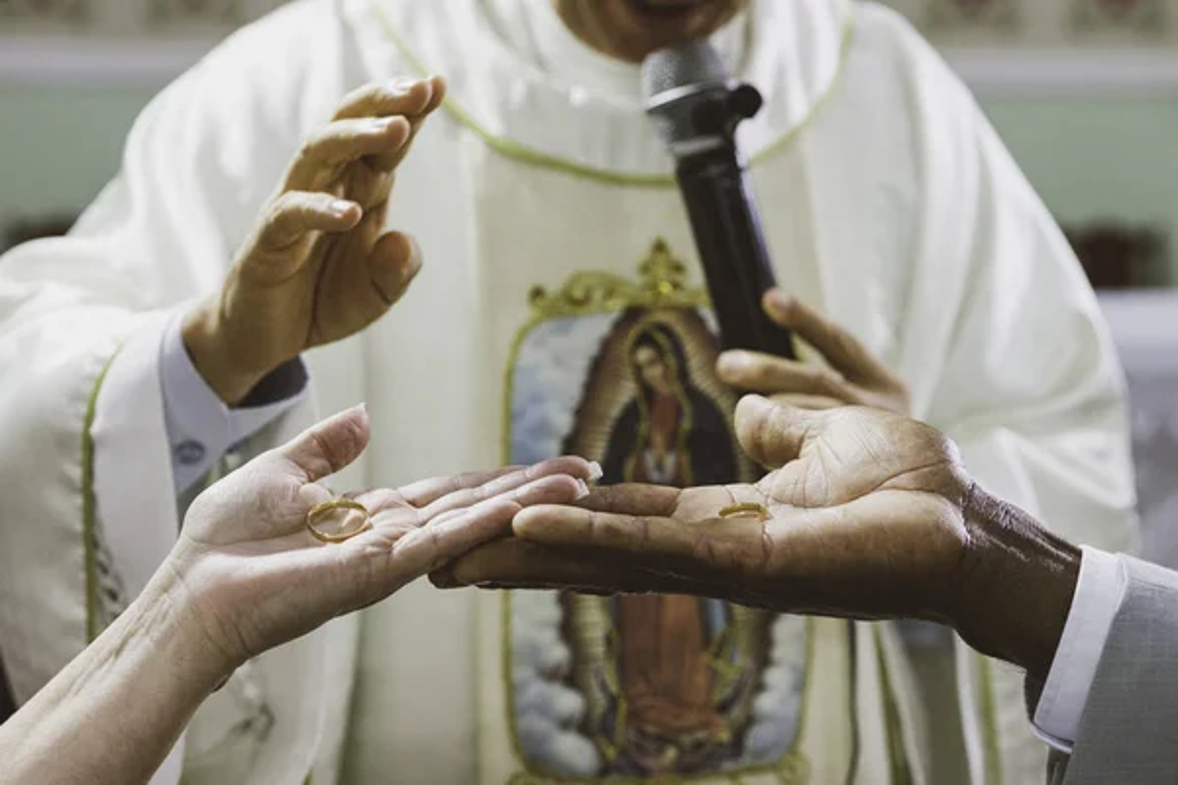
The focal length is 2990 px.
Query: how long is the thing, the white shirt cuff at (1080, 648)
Result: 8 cm
Query: need distance the white shirt cuff at (1080, 648) to the black microphone at (717, 187)
Result: 29 cm
